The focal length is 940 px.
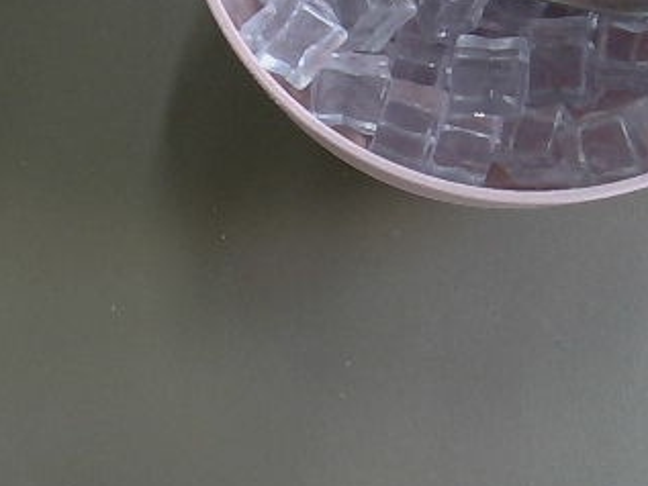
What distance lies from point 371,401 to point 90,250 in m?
0.119

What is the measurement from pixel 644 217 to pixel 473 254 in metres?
0.066

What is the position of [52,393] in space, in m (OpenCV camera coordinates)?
(-0.101, 0.056, 0.344)

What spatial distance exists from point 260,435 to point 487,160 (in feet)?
0.419

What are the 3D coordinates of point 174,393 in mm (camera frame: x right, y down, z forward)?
(-55, 55, 344)

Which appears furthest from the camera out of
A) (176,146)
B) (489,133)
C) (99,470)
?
(176,146)

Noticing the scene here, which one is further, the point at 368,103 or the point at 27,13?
the point at 27,13

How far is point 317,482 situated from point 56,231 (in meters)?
0.136

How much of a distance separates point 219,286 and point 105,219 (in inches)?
2.00

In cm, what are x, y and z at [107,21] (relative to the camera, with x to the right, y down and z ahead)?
(-8.4, -8.6, 37.2)

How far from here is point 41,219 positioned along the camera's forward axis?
0.356 metres

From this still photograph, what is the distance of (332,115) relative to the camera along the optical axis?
31.4cm

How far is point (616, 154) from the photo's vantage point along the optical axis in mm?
294

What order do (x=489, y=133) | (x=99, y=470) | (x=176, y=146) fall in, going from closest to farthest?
(x=489, y=133)
(x=99, y=470)
(x=176, y=146)

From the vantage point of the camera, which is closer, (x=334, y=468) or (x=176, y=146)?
(x=334, y=468)

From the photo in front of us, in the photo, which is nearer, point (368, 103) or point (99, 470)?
point (368, 103)

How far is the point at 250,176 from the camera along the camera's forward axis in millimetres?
361

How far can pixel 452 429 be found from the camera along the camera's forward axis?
13.51 inches

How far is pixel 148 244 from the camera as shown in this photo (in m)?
0.355

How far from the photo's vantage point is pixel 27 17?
37.2 centimetres

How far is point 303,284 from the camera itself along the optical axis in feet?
1.158

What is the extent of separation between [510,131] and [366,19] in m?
0.058

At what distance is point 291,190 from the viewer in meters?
0.360
